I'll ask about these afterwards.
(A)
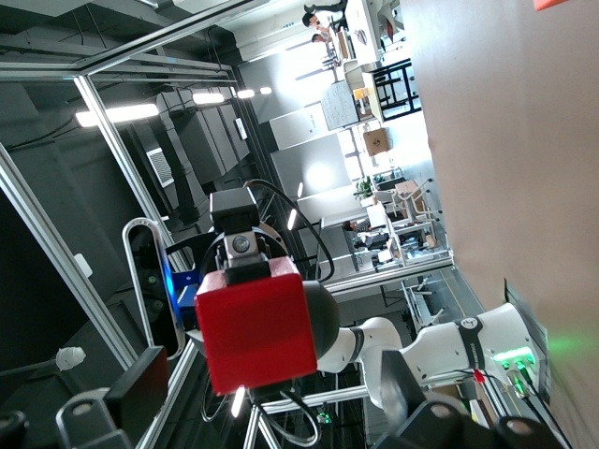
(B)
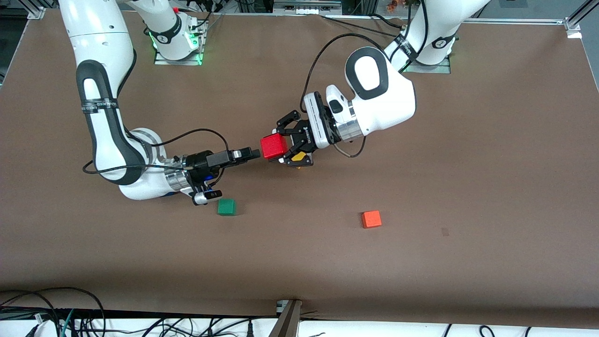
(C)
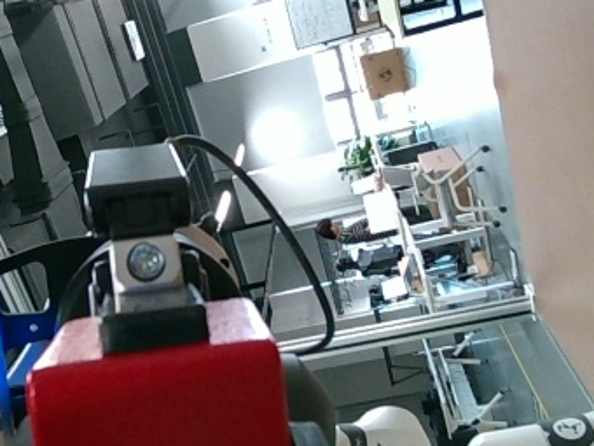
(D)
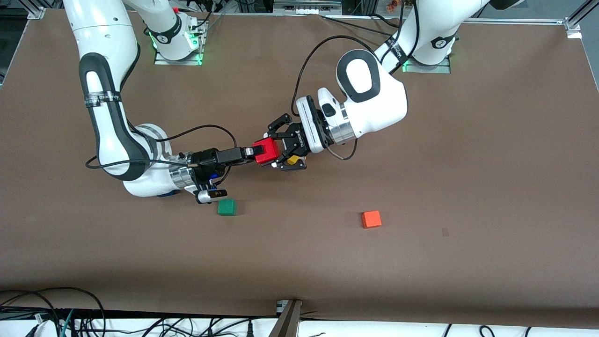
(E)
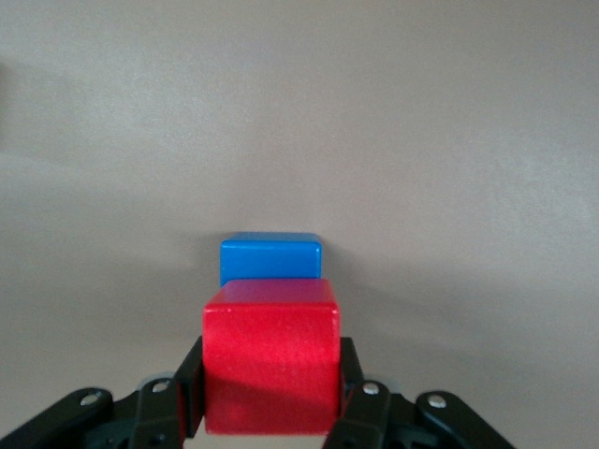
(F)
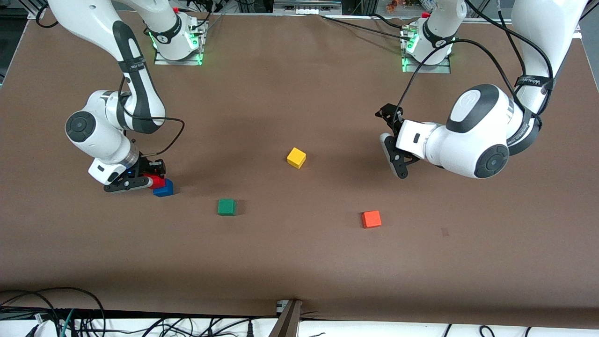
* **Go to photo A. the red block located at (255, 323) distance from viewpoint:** 20.6 cm
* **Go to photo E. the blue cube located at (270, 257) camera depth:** 17.9 cm
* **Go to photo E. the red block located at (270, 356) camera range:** 13.4 cm
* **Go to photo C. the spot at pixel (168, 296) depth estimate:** 15.5 cm
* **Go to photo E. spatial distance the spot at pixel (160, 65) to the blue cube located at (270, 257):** 13.4 cm
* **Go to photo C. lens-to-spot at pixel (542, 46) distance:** 103.7 cm
